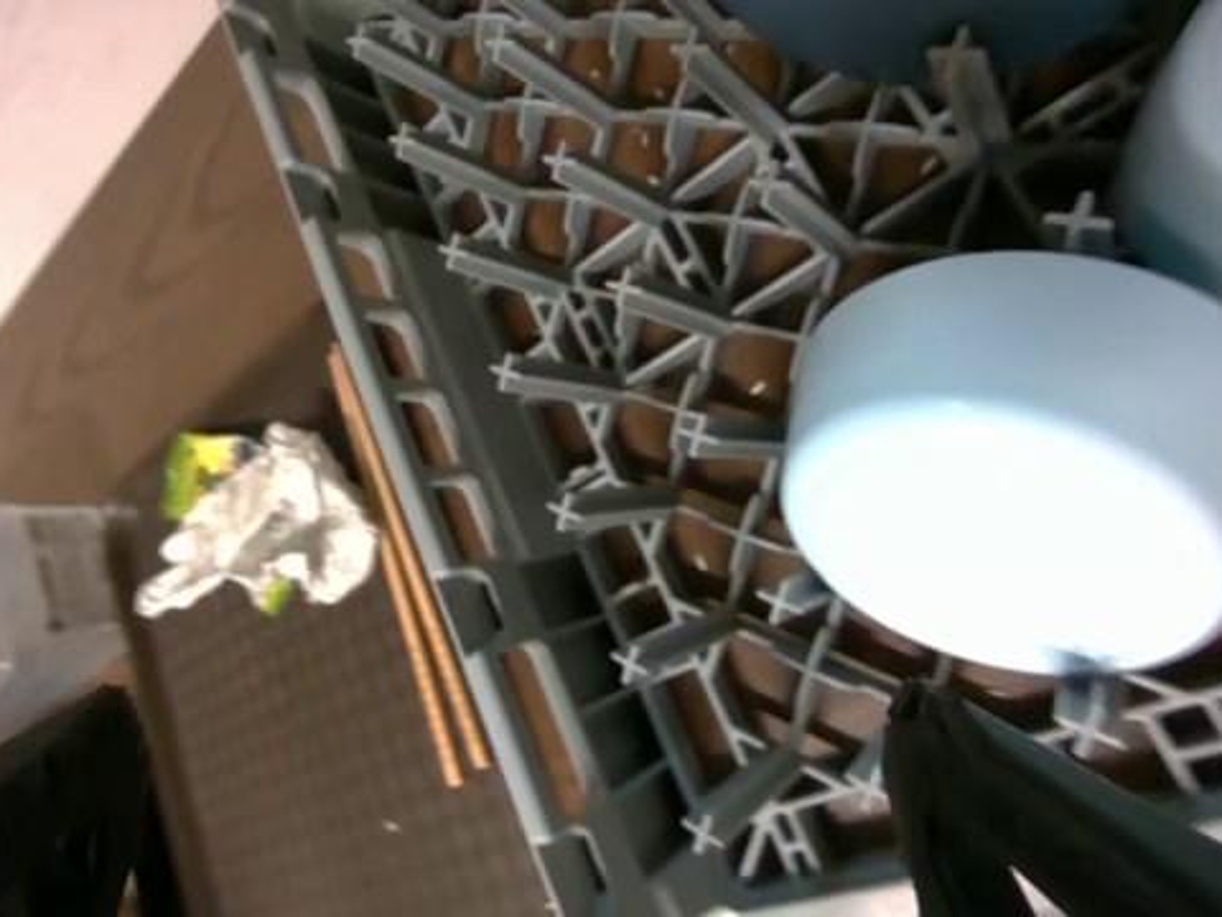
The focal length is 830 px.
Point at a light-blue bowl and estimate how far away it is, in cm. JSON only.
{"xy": [1027, 497], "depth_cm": 17.9}
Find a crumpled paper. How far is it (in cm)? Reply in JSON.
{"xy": [273, 520], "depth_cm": 44.7}
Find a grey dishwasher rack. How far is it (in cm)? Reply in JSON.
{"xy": [556, 304], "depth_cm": 36.4}
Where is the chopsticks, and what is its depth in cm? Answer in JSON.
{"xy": [416, 635], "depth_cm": 42.9}
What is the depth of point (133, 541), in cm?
60.2
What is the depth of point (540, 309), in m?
0.370
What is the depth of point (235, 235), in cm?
53.2
